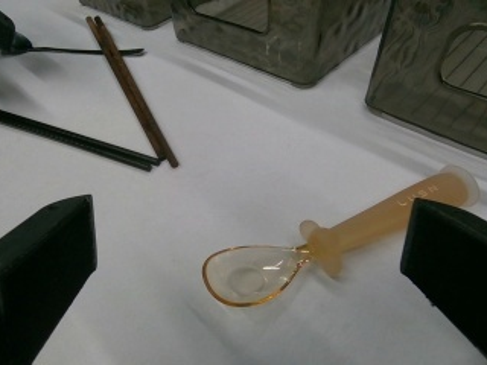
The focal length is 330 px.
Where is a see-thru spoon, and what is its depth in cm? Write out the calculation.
Position in the image: (248, 272)
Endpoints: (209, 289), (478, 188)
Size in the image = √((478 − 209)² + (289 − 188)²) = 287 px
Actual size ≈ 13.6 cm
Distance = focal length × actual size ÷ size in the image = 330 × 13.6 ÷ 287 = 15.6 cm
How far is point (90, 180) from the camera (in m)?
0.20
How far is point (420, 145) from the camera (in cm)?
18.4
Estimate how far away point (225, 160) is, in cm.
19.7
